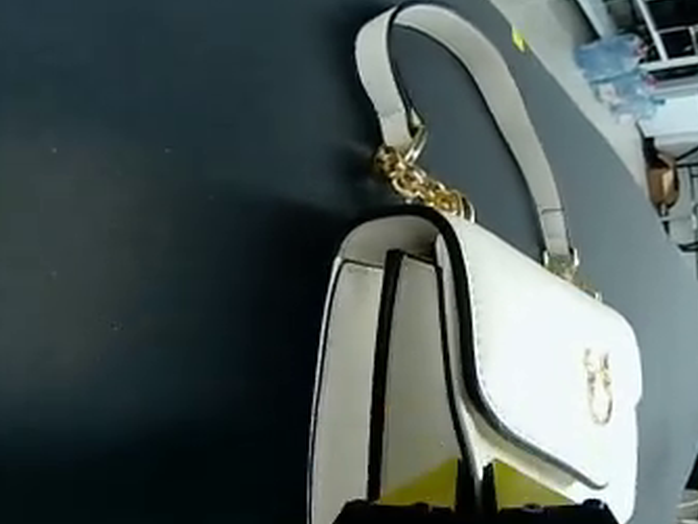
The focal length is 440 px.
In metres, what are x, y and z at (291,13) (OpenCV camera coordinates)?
(-0.027, -0.091, 0.145)

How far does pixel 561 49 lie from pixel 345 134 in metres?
3.235

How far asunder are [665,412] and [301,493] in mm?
735

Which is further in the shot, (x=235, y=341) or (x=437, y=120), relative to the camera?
(x=437, y=120)

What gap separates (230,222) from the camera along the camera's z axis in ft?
0.418

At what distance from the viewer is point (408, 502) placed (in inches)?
3.35

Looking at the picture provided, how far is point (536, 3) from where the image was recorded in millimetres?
2423

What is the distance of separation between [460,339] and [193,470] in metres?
0.083

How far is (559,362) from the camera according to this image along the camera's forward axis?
129 millimetres

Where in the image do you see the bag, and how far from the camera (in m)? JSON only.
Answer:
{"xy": [515, 355], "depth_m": 0.117}

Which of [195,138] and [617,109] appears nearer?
[195,138]

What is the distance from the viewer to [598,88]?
2.968 metres

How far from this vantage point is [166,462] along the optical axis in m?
0.104

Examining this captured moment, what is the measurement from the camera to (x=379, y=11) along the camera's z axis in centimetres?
17.6

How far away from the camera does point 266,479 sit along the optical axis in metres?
0.124

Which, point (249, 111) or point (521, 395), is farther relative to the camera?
point (249, 111)

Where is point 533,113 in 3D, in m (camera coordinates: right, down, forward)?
(0.121, -0.106, 0.274)

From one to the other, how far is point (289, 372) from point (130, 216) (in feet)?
0.221
